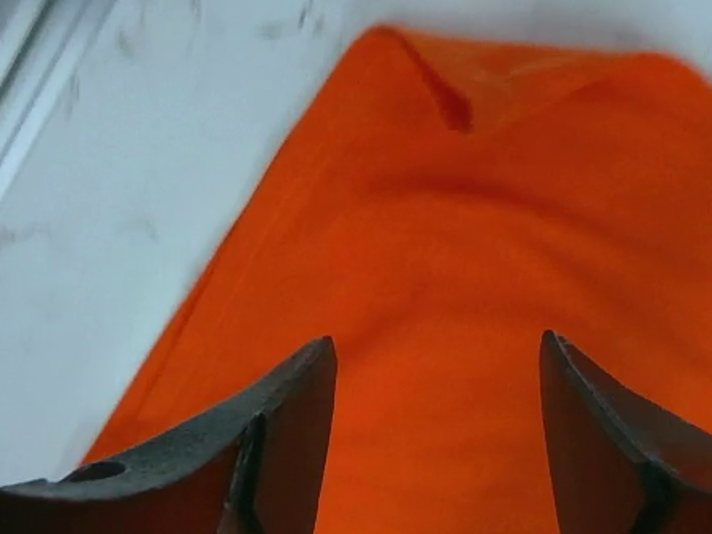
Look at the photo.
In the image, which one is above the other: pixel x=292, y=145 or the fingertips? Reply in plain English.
In the image, pixel x=292, y=145 is above the fingertips.
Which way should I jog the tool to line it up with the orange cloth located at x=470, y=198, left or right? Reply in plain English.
Hmm, right.
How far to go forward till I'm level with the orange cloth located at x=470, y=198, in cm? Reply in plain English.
11.6 centimeters ahead.
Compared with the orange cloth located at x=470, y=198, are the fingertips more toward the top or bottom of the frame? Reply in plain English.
The fingertips are closer to the bottom edge than the orange cloth located at x=470, y=198.
